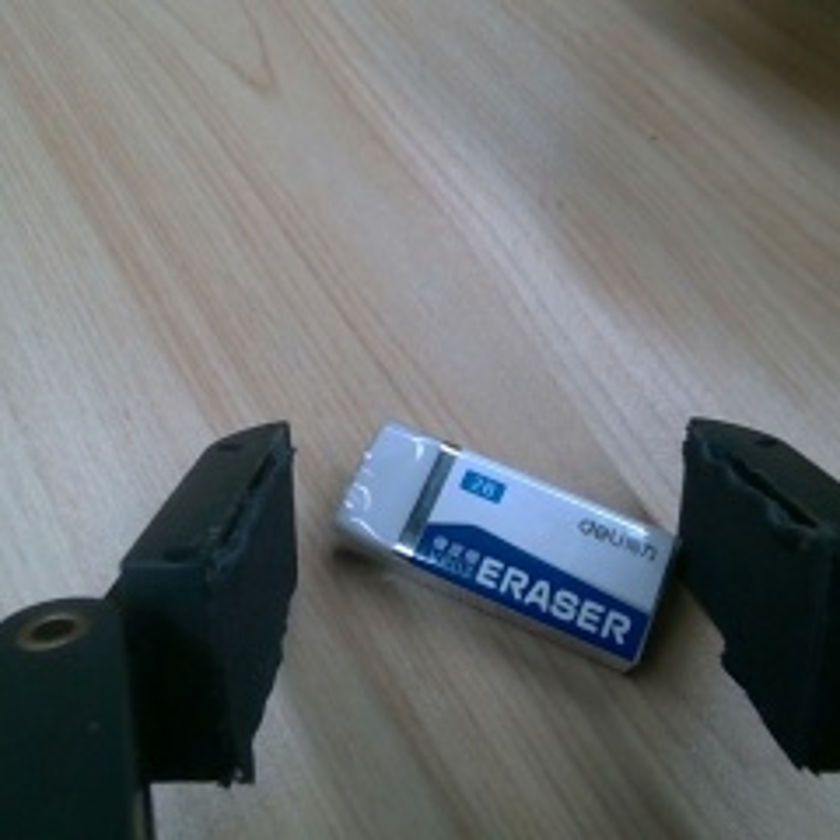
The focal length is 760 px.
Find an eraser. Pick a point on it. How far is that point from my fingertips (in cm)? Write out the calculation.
Where the fingertips would meet: at (485, 478), depth ≈ 11.2 cm
Eraser: at (512, 544), depth ≈ 10.1 cm
Ahead = object depth - fingertip depth = 10.1 - 11.2 = -1.1 cm
Right of the fingertips ≈ 0.3 cm
Down from the fingertips ≈ 0.8 cm
Total distance = sqrt(ahead^2 + right^2 + down^2) = sqrt((-1.1)^2 + 0.3^2 + 0.8^2) = 1.4 cm
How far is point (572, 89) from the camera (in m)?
0.14
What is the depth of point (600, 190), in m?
0.14
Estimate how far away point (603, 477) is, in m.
0.11
